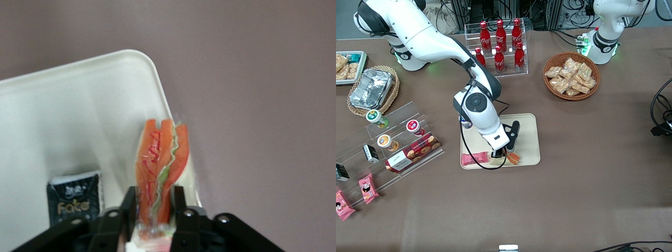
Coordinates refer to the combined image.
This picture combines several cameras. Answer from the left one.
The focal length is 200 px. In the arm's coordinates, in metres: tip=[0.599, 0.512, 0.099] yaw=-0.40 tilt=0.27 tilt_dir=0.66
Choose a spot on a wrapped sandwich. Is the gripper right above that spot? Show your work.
Wrapped sandwich: at (160, 158)
Spot straight below the gripper: (157, 195)
Offset right in the picture ≈ 0.003 m
Offset up in the picture ≈ 0.028 m
Picture right, in the arm's axes = (cos(yaw), sin(yaw)) = (cos(-0.40), sin(-0.40)) = (0.921, -0.389)
Picture up, in the arm's axes = (-sin(yaw), cos(yaw)) = (0.389, 0.921)
Move = offset right × picture right + offset up × picture up = 0.003 × (0.921, -0.389) + 0.028 × (0.389, 0.921) = (0.014, 0.025) m
New position = tip + move = (0.599, 0.512) + (0.014, 0.025) = (0.613, 0.537) m
Distance to move = √(0.014² + 0.025²) = 0.029 m
Lined up (within 0.02 m)? 0.029 ≥ 0.02, so no
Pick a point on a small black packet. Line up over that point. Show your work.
Small black packet: at (74, 201)
Spot straight below the gripper: (157, 195)
Offset right in the picture ≈ -0.086 m
Offset up in the picture ≈ -0.019 m
Picture right, in the arm's axes = (cos(yaw), sin(yaw)) = (cos(-0.40), sin(-0.40)) = (0.921, -0.389)
Picture up, in the arm's axes = (-sin(yaw), cos(yaw)) = (0.389, 0.921)
Move = offset right × picture right + offset up × picture up = -0.086 × (0.921, -0.389) + (-0.019) × (0.389, 0.921) = (-0.087, 0.016) m
New position = tip + move = (0.599, 0.512) + (-0.087, 0.016) = (0.512, 0.528) m
Distance to move = √((-0.087)² + 0.016²) = 0.088 m
Lined up before moving (within 0.02 m)? 0.088 ≥ 0.02, so no
